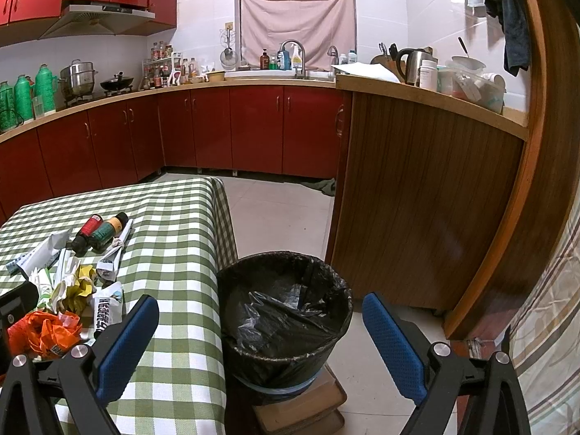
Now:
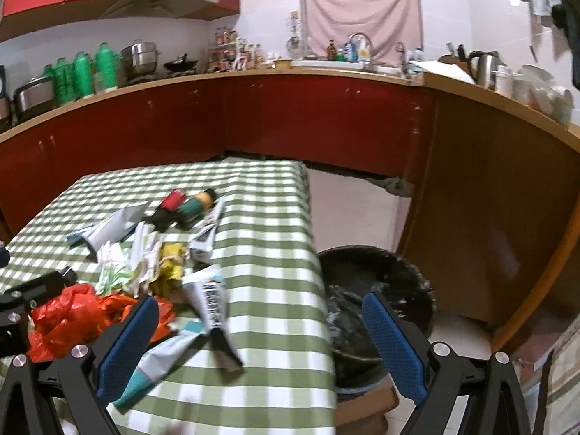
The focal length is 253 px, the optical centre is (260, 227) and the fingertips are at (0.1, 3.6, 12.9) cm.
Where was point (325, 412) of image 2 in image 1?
[205, 406]
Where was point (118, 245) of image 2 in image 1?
[44, 270]
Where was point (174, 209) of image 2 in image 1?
[89, 235]
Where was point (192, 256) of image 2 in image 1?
[100, 276]
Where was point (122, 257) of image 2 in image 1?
[47, 280]
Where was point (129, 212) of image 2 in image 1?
[54, 240]
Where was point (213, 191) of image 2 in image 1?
[125, 214]
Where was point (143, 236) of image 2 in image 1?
[64, 261]
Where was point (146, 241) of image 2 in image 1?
[66, 265]
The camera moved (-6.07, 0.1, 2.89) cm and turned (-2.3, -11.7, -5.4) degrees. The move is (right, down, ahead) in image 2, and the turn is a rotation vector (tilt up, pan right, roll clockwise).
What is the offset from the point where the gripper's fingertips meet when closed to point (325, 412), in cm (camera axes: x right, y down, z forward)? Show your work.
Same point in image 1: (205, 406)
Lens distortion: too large to triangulate
Depth by eye ~ 12.4 cm
Right of the camera ~ 4.1 cm
Down from the camera ~ 11.6 cm
Offset = (right, down, depth) - fingertips = (4.1, 11.6, 12.4) - (0.1, 3.6, 12.9) = (4.0, 8.0, -0.5) cm
Would the fingertips close on that exact spot? no
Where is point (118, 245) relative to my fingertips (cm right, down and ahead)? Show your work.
Same point in image 1: (44, 270)
Lens distortion: too large to triangulate
Depth by eye ~ 23.3 cm
Right of the camera ~ -14.7 cm
Down from the camera ~ 1.8 cm
Offset = (right, down, depth) - fingertips = (-14.7, 1.8, 23.3) - (0.1, 3.6, 12.9) = (-14.8, -1.8, 10.4) cm
Would the fingertips close on that exact spot? no
